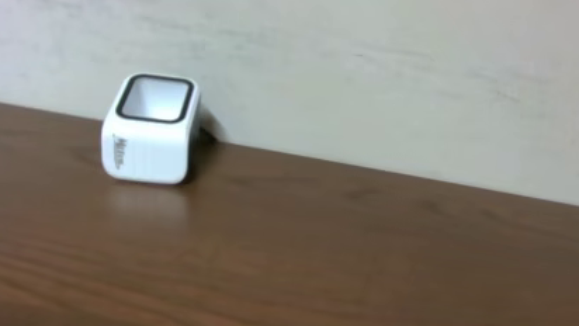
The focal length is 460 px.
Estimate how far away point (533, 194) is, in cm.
61.0
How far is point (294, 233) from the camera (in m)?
0.446
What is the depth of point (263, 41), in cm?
54.2
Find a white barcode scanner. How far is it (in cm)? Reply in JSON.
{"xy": [151, 124], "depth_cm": 45.8}
